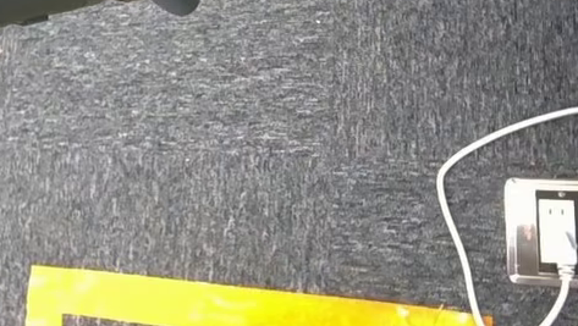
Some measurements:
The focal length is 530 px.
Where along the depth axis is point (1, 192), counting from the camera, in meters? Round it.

0.83 meters

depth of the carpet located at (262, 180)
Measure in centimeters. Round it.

73 centimeters

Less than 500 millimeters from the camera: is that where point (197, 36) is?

no

